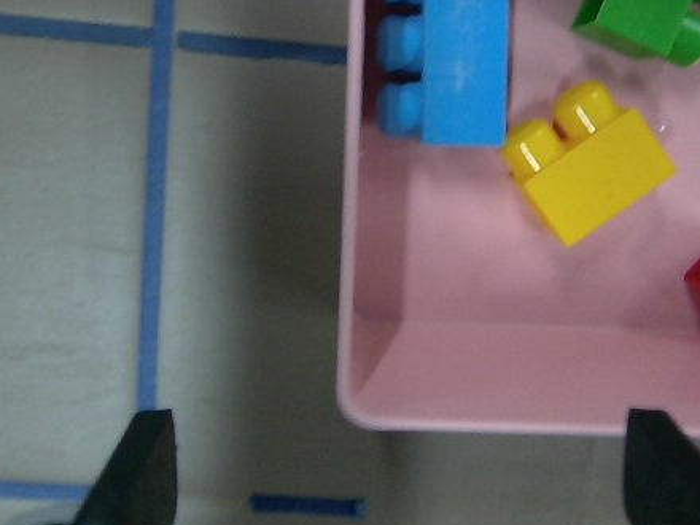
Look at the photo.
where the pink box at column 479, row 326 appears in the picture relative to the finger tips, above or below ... above
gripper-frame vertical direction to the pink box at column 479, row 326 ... down
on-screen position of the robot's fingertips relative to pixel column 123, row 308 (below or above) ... below
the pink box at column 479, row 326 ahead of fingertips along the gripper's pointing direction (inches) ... 8.0
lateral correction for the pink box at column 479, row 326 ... right
